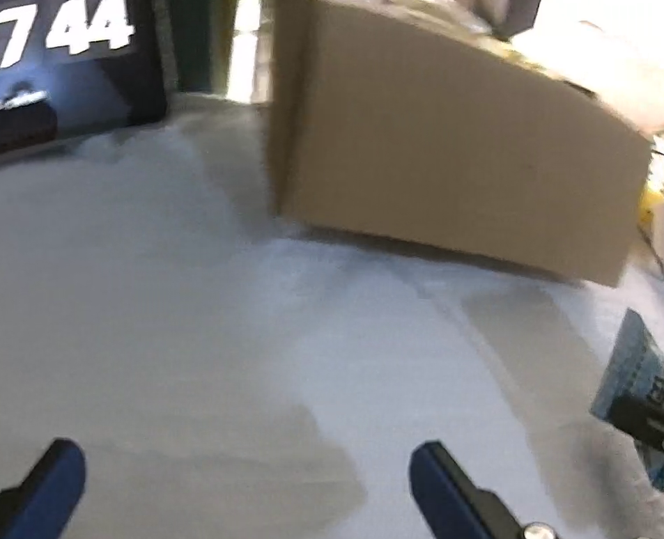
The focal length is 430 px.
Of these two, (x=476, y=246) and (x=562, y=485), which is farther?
(x=476, y=246)

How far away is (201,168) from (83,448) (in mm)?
203

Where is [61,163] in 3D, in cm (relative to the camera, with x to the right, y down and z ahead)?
(-17.8, -8.0, 24.2)

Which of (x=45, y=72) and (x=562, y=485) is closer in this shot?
(x=562, y=485)

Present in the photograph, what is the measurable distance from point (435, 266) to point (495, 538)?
7.95 inches

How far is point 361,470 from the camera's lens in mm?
151

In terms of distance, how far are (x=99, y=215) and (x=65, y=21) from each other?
0.522 feet

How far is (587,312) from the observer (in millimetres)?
286

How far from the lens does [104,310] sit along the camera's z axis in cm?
16.8

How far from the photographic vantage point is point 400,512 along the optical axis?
0.466ft

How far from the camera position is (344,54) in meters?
0.174

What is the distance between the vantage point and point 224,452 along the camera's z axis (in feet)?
0.457

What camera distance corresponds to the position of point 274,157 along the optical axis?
258mm

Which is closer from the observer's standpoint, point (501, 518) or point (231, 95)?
point (501, 518)

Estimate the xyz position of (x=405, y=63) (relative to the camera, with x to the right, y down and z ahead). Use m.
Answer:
(0.038, -0.096, 0.181)

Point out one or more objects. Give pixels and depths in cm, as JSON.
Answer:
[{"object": "tablet clock", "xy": [3, 62], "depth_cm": 19.9}]

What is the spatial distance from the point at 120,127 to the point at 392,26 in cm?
20.1

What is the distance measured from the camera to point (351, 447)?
0.157 meters
